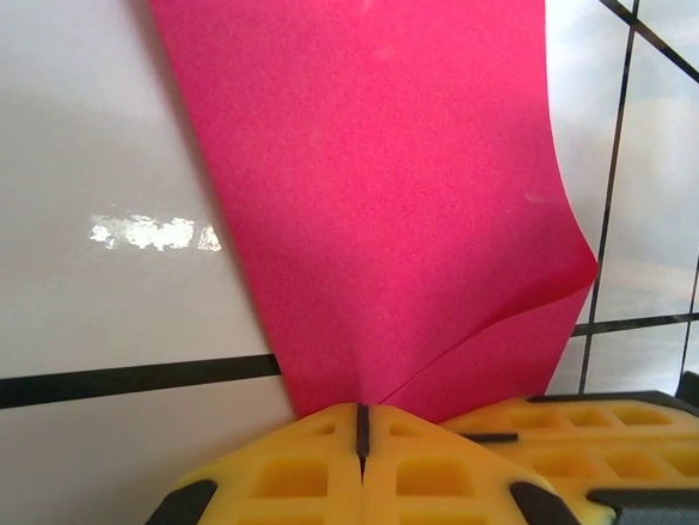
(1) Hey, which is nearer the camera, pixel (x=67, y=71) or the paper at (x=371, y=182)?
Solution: pixel (x=67, y=71)
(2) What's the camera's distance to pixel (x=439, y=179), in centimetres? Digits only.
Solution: 10.2
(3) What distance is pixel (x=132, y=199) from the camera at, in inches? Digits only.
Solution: 2.6
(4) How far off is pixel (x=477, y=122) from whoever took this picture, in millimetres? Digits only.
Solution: 107
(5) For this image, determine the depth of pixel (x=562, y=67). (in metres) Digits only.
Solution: 0.126
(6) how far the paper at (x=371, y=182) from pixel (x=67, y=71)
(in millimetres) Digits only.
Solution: 51
